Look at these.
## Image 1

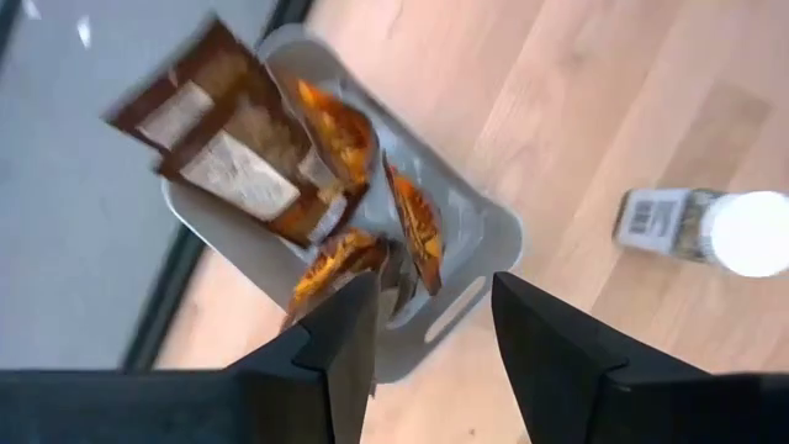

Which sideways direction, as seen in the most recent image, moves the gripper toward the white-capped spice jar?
right
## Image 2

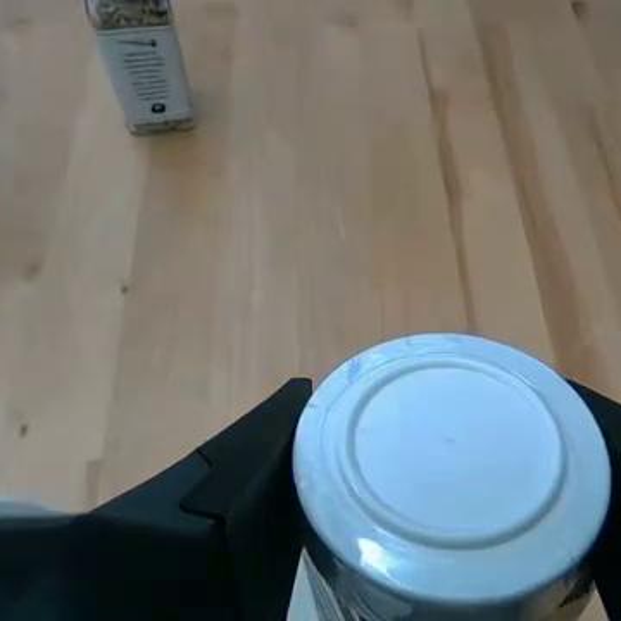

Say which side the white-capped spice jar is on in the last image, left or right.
left
